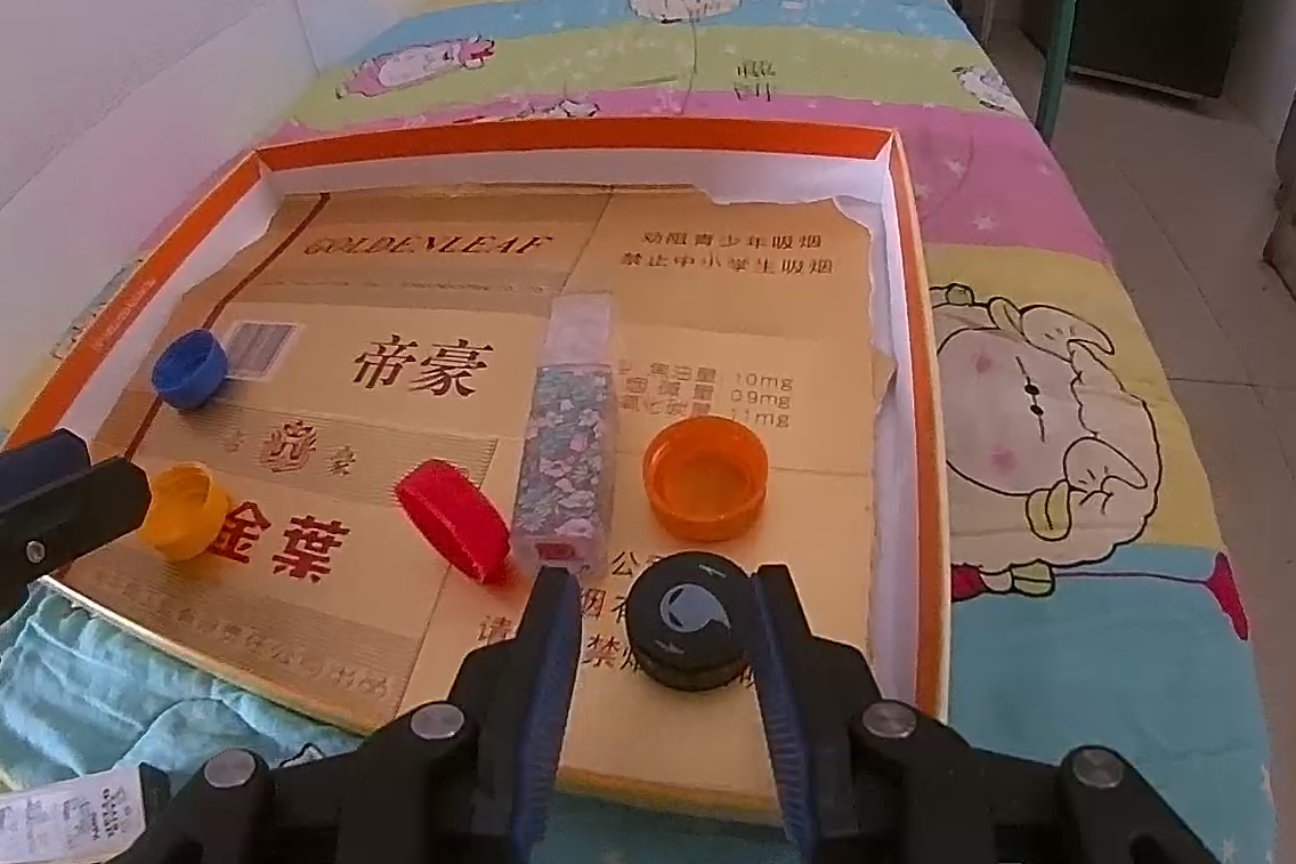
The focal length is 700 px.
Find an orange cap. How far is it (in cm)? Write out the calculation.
Location: (705, 466)
Opposite edges: (642, 478), (767, 478)
Size in the image = 767 - 642 = 125 px
Actual size ≈ 3.0 cm
Distance from the camera = focal length * actual size / size in the image = 700 * 3.0 / 125 = 16.8 cm
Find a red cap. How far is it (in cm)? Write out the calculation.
Location: (438, 497)
Opposite edges: (412, 470), (503, 569)
Size in the image = sqrt((503 - 412)^2 + (569 - 470)^2) = 134 px
Actual size ≈ 3.1 cm
Distance from the camera = focal length * actual size / size in the image = 700 * 3.1 / 134 = 16.2 cm
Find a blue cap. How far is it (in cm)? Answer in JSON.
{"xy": [192, 368], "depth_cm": 21.0}
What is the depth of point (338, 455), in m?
0.194
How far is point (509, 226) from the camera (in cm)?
26.9
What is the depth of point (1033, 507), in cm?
16.8
